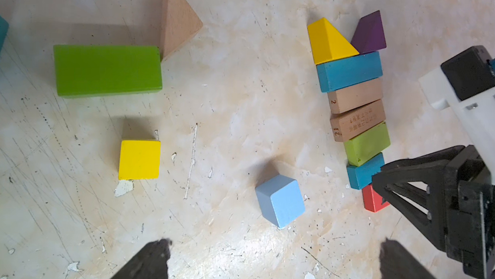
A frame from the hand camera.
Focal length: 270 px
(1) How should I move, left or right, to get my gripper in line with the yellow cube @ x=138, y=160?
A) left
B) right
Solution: A
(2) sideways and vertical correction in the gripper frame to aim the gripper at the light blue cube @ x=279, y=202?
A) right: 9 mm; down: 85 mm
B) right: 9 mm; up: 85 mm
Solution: A
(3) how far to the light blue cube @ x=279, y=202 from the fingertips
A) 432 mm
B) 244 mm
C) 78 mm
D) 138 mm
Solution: D
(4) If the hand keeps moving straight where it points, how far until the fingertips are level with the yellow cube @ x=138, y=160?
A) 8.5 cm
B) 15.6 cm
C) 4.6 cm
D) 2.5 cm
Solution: A
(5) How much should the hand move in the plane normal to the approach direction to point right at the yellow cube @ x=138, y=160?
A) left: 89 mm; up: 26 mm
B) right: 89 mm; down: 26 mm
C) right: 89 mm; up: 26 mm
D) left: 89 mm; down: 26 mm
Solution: D
